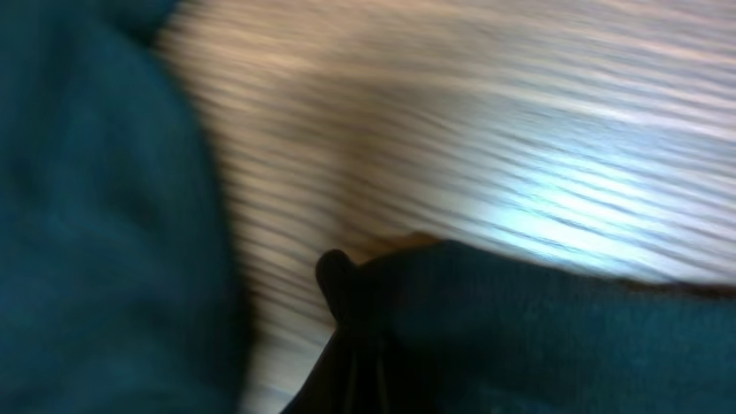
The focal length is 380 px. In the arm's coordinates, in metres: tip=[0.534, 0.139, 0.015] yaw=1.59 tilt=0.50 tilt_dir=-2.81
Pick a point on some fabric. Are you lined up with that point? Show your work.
Fabric: at (123, 311)
Going straight down, the gripper lands at: (375, 322)
Offset right in the image ≈ -0.074 m
Offset up in the image ≈ 0.001 m
Image right, in the arm's axes = (cos(yaw), sin(yaw)) = (cos(1.59), sin(1.59)) = (-0.019, 1.000)
Image up, in the arm's axes = (-sin(yaw), cos(yaw)) = (-1.000, -0.019)
Move = offset right · image right + offset up · image up = -0.074 · (-0.019, 1.000) + 0.001 · (-1.000, -0.019) = (0.000, -0.074) m
New position = tip + move = (0.534, 0.139) + (0.000, -0.074) = (0.534, 0.065) m
Length of the move = √(0.000² + (-0.074)²) = 0.074 m
Lined up (within 0.02 m)? 0.074 ≥ 0.02, so no
